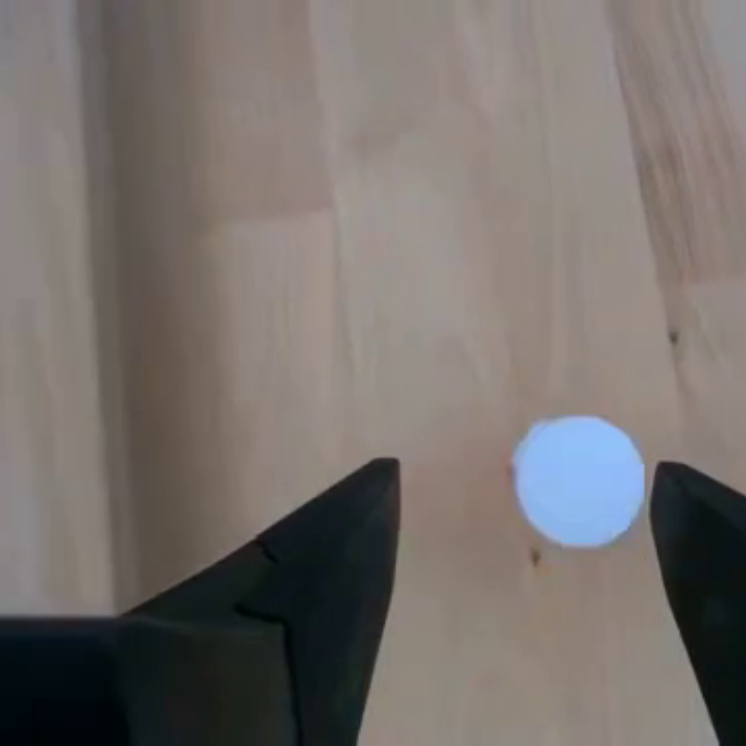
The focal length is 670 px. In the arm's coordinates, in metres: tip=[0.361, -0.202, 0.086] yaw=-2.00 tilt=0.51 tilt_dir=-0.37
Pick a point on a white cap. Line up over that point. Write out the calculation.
White cap: at (579, 469)
Where the gripper would land: (523, 495)
Error right in the image ~ 0.011 m
Error up in the image ~ 0.005 m
Image right, in the arm's axes = (cos(yaw), sin(yaw)) = (cos(-2.00), sin(-2.00)) = (-0.416, -0.909)
Image up, in the arm's axes = (-sin(yaw), cos(yaw)) = (0.909, -0.416)
Move = error right * image right + error up * image up = 0.011 * (-0.416, -0.909) + 0.005 * (0.909, -0.416) = (0.000, -0.012) m
Goal = tip + move = (0.361, -0.202) + (0.000, -0.012) = (0.361, -0.214) m
Distance to move = sqrt(0.000**2 + (-0.012)**2) = 0.012 m
Lined up to begin with (within 0.02 m)? 0.012 < 0.02, so yes
